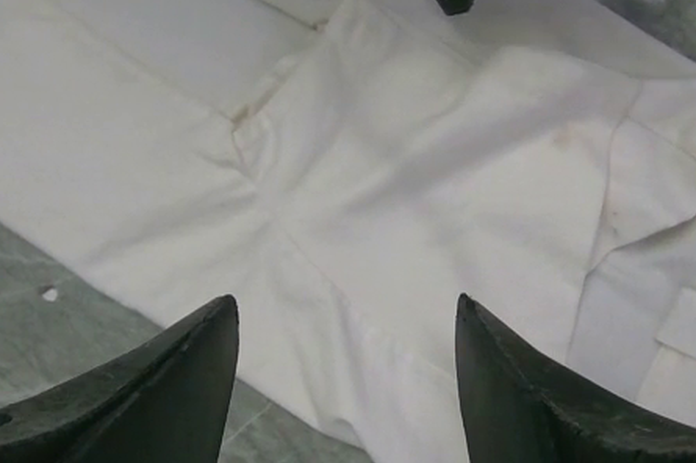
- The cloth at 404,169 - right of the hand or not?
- Yes
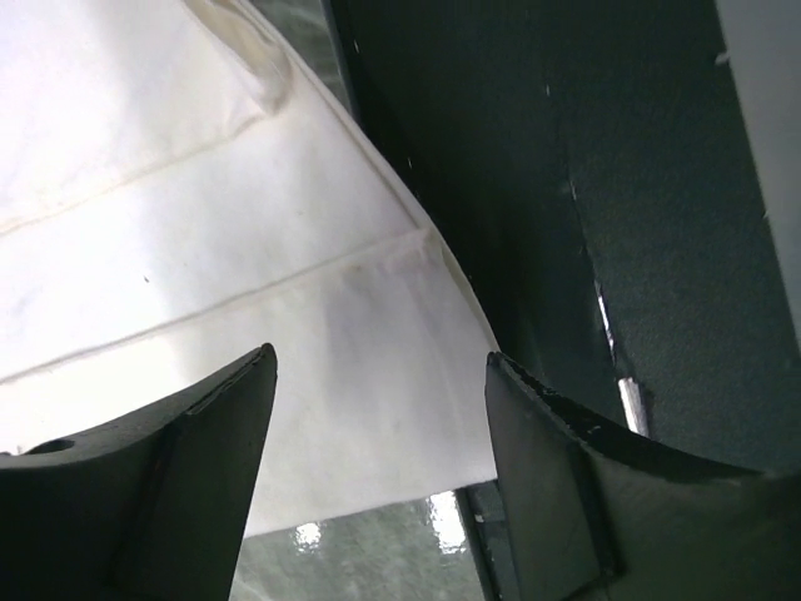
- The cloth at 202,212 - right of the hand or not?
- No
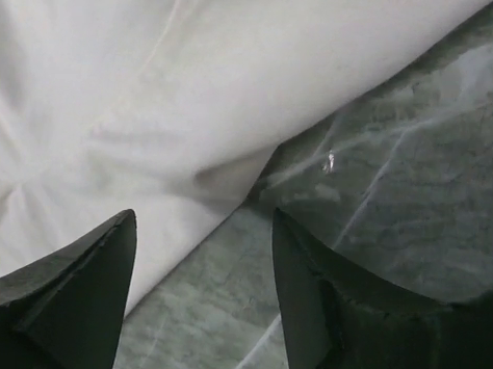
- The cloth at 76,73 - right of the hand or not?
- No
